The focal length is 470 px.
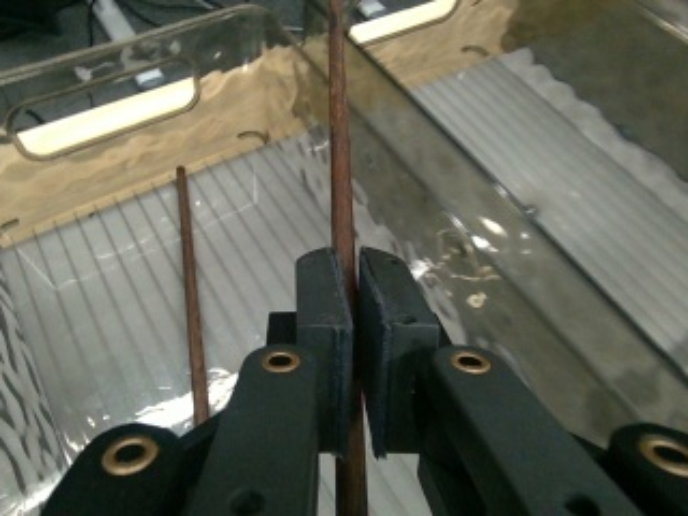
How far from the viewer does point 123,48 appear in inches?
7.41

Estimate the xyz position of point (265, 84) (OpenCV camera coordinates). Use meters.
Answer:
(-0.041, -0.090, 0.237)

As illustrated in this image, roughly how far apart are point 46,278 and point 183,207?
7.1 cm

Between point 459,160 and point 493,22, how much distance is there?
0.660 feet

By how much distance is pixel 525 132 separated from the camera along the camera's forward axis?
0.291 meters

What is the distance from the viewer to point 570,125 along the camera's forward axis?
0.298 meters

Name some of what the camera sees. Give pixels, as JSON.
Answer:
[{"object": "thin brown chopstick", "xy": [342, 162]}]

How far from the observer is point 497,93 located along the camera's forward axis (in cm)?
30.7

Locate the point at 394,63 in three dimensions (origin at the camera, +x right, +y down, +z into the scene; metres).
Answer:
(0.031, -0.120, 0.290)

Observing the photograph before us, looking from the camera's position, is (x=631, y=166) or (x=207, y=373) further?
(x=631, y=166)

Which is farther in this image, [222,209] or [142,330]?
[222,209]

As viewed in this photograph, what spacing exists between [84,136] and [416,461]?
20.4cm

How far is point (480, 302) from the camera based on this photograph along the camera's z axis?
0.167 m

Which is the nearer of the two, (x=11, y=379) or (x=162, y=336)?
(x=11, y=379)

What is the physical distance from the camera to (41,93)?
0.181 metres

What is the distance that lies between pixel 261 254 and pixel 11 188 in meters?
0.120

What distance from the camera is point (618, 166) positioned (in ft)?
0.937

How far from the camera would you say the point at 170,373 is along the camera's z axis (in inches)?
7.49
